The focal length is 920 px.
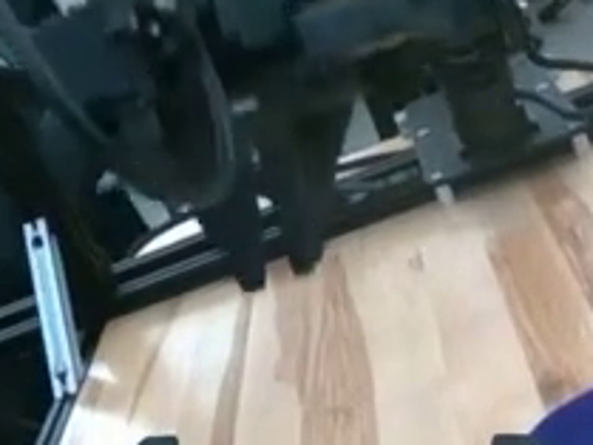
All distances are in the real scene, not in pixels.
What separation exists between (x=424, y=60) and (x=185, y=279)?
258mm

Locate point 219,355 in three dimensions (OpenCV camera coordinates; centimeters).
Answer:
(-5.4, 9.4, 64.2)

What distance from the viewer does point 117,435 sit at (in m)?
0.598

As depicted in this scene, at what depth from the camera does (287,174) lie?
1.182 ft

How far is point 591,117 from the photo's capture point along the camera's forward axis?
71.5 cm

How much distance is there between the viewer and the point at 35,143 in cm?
72.7

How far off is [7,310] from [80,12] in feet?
1.818

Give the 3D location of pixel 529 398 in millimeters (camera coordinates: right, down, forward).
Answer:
(117, 90, 469)

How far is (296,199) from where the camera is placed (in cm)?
36.7

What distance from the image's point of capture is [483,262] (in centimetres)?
61.4

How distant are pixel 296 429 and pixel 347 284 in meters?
0.161

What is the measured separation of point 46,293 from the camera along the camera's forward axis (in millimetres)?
724

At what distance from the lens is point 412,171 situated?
2.440 feet

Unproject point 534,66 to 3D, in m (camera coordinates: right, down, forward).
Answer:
(0.189, -0.123, 0.765)

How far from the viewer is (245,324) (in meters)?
0.671
